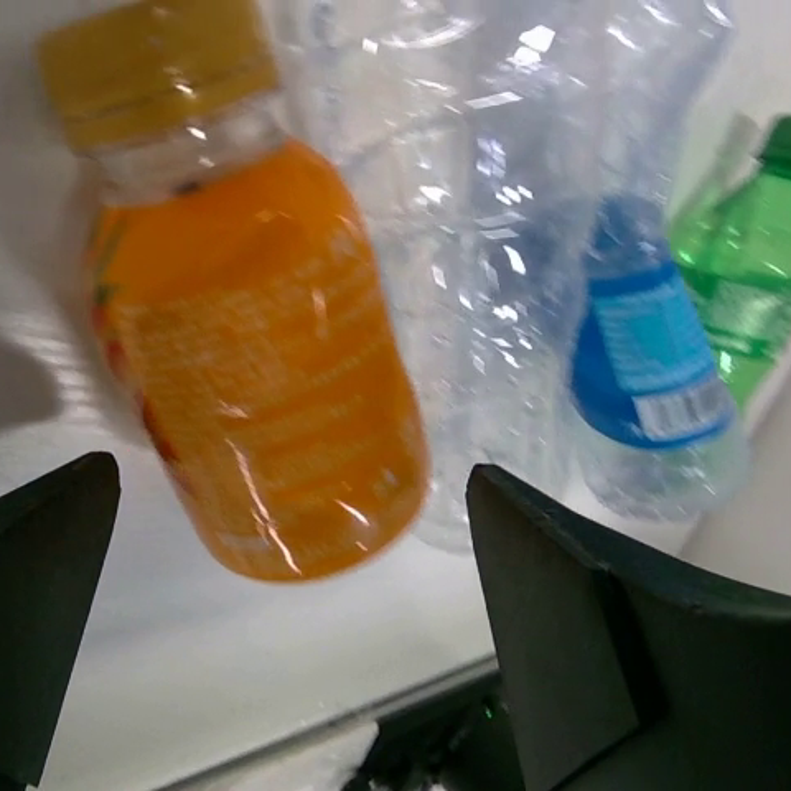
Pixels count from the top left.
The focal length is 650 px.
Operator: Hey, is the green bottle at (752, 251) off to the left of your fingertips? (Y/N)
Robot: N
Operator: In this wrist-camera image, is the orange bottle at (243, 317) closer to the camera than the green bottle at (752, 251) or farther from it?
Robot: closer
Operator: Toward the green bottle at (752, 251): must the orange bottle at (243, 317) shift left or right in the frame?
Robot: right
